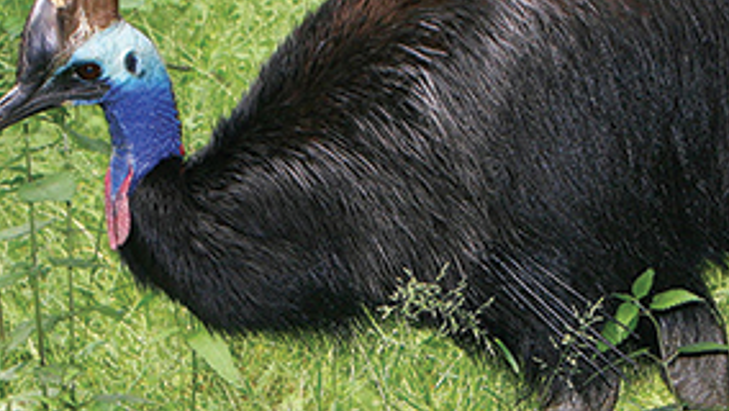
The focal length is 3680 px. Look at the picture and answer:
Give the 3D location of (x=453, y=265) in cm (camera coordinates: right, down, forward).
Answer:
(14, 9, 567)

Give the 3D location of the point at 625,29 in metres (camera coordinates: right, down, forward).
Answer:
(0.39, -0.26, 5.50)

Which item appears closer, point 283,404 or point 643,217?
point 643,217

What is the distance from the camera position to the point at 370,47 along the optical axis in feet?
19.0

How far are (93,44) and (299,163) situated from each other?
0.43m

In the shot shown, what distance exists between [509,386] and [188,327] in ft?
3.19

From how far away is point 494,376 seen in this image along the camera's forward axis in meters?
6.28

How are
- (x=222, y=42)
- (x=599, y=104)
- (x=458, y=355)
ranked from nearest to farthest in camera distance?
(x=599, y=104) < (x=458, y=355) < (x=222, y=42)

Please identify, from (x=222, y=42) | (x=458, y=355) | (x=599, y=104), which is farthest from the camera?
(x=222, y=42)

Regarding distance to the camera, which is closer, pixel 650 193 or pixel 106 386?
pixel 650 193

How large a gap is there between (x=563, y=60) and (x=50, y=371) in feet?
3.75

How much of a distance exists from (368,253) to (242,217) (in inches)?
8.5

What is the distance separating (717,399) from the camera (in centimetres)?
612

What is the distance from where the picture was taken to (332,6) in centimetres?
614

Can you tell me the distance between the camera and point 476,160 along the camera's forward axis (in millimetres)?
5549

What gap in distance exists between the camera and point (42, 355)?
655 cm

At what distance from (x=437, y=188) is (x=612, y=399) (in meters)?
0.64

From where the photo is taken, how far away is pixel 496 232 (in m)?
5.61

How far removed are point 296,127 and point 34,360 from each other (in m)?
1.89

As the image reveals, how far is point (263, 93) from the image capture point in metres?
6.12

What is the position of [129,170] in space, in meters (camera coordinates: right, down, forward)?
(-0.38, -0.06, 6.00)

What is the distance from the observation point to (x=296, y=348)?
763 centimetres
